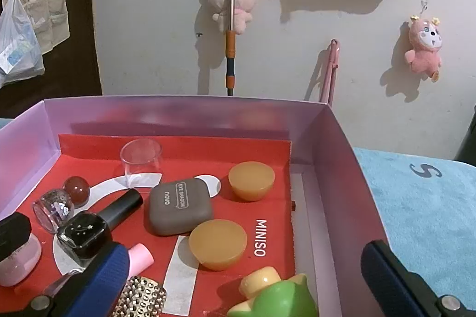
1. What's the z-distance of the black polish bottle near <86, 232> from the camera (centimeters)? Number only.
17
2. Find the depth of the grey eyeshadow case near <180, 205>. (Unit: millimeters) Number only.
202
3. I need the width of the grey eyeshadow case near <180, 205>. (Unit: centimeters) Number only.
5
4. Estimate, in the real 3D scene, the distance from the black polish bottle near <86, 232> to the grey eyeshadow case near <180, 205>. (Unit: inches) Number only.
3
